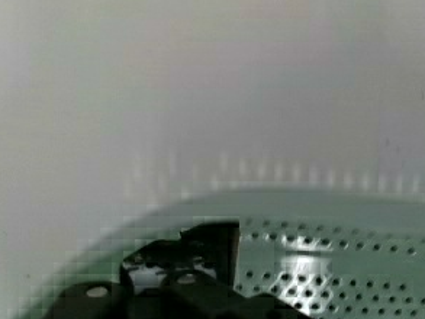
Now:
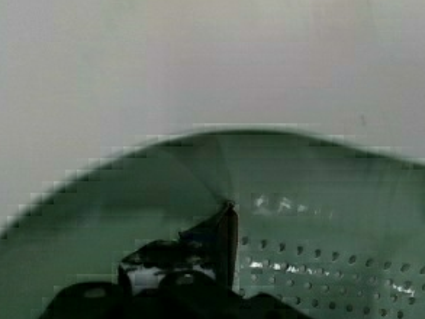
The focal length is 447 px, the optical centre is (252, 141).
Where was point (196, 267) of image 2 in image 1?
on the gripper
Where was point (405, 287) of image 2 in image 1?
out of view
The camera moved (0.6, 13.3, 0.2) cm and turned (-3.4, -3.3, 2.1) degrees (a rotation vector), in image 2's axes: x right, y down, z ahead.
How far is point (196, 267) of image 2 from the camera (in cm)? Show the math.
Match in image 1: it moves with the camera, so can't triangulate
Estimated depth ≈ 11.2 cm
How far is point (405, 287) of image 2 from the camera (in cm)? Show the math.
Match in image 1: out of view, so can't triangulate
Estimated depth ≈ 18.5 cm
